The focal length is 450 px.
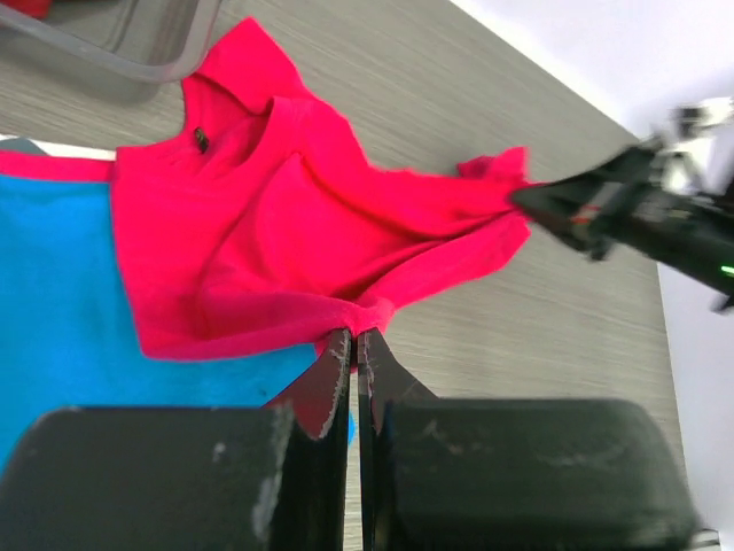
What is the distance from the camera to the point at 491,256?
0.505 metres

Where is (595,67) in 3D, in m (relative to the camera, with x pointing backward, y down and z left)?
(-0.763, -0.361, -0.390)

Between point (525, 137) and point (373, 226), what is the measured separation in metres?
0.368

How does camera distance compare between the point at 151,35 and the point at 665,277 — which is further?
the point at 665,277

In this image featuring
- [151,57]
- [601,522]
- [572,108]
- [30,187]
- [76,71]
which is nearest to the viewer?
[601,522]

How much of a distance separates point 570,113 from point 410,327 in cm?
54.5

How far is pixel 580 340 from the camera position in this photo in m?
0.629

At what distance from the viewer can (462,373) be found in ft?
1.616

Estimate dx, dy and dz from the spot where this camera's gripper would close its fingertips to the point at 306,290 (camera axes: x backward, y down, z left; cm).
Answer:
(-22.2, -0.8, 4.7)

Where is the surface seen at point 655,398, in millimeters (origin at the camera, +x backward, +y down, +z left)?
(-704, 191, -454)

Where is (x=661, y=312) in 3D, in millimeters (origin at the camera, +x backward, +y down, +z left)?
(-781, 61, -513)

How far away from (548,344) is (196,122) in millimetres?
486

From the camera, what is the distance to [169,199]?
31.5 centimetres

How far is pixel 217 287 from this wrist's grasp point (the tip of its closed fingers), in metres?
0.187

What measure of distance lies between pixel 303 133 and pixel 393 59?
22.4 centimetres

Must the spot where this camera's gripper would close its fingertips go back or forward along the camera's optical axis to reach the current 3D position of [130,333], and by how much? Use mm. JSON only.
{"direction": "forward", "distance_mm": 120}

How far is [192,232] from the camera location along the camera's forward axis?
0.324 metres

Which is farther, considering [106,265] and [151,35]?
[151,35]

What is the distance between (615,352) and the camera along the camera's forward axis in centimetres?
67.0

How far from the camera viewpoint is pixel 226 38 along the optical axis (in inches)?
16.10

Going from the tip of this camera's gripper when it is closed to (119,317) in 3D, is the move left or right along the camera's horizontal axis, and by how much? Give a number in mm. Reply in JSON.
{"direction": "left", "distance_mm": 145}

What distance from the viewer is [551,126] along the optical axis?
72.1cm

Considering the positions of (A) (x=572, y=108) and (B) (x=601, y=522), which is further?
(A) (x=572, y=108)

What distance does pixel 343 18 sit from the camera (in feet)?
1.700

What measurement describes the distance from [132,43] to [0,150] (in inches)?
6.15

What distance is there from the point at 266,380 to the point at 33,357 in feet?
0.440

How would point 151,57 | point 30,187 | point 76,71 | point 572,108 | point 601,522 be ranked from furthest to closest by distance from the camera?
point 572,108 > point 151,57 > point 76,71 > point 30,187 > point 601,522
